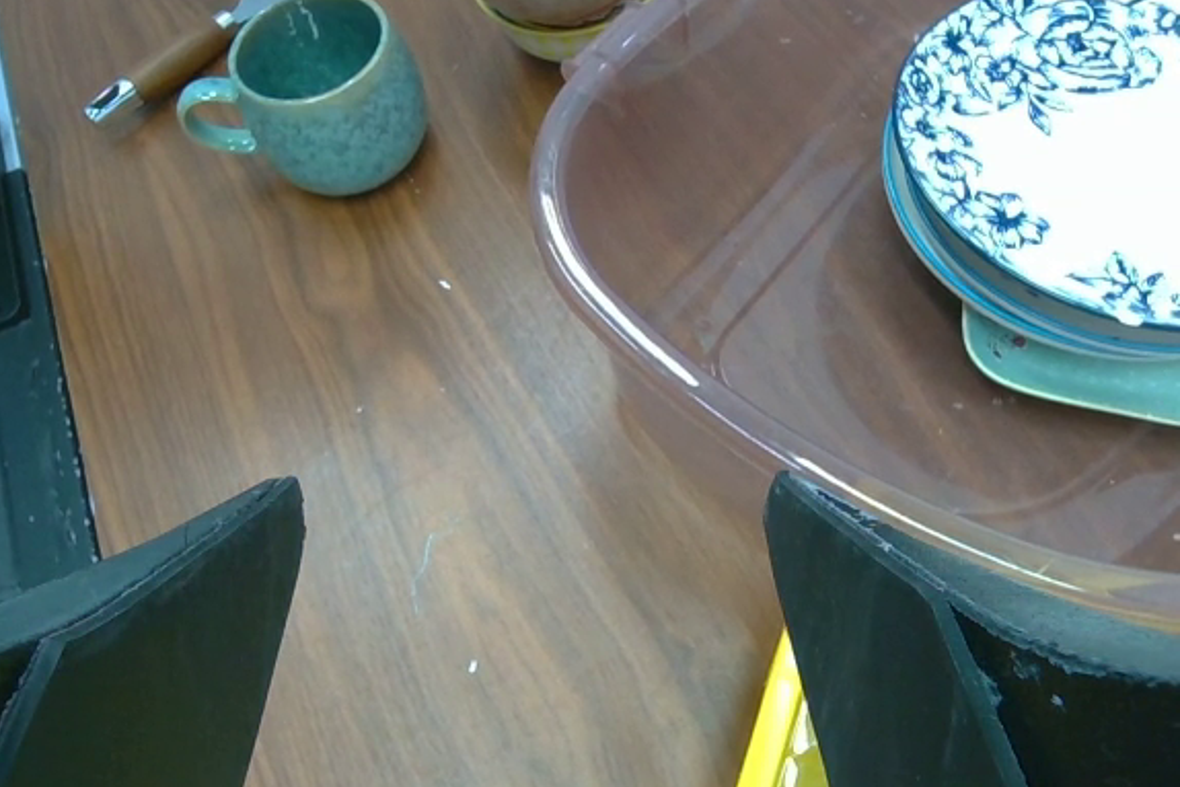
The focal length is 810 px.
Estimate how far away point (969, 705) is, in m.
0.079
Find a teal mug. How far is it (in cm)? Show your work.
Location: (332, 35)
Endpoints: (241, 30), (394, 173)
Size in the image = √((394 − 241)² + (173 − 30)²) = 209 px
Real size ≈ 11.7 cm
Depth = focal length × real size ÷ size in the image = 810 × 11.7 ÷ 209 = 45.3 cm
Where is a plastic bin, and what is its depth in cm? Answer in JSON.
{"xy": [720, 239], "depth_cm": 46.3}
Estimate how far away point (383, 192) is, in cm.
50.6
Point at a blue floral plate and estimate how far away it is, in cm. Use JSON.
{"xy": [1037, 116], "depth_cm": 38.8}
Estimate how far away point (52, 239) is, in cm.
52.5
